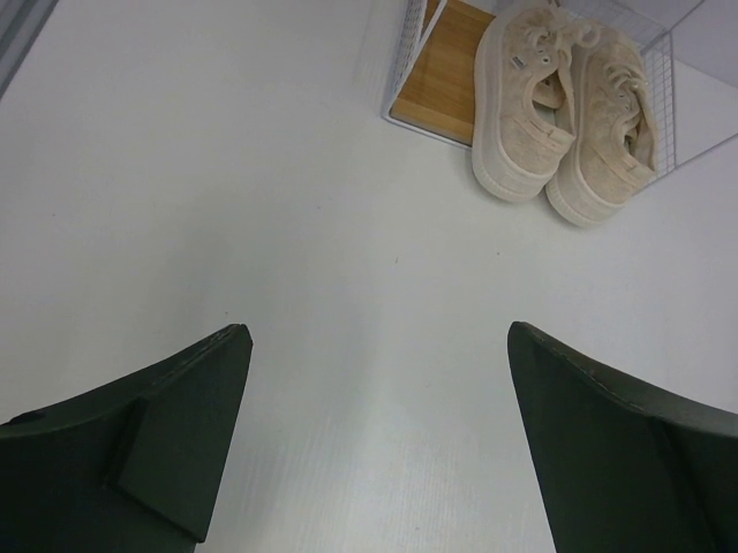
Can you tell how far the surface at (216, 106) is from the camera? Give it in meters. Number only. 0.414
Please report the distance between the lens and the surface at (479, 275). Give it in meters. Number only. 0.442
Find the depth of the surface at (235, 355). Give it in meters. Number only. 0.134
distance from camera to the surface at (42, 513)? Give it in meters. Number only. 0.062
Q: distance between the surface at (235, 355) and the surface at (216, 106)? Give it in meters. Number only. 0.350
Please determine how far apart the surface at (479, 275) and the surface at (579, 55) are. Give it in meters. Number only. 0.280
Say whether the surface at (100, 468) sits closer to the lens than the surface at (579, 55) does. Yes.
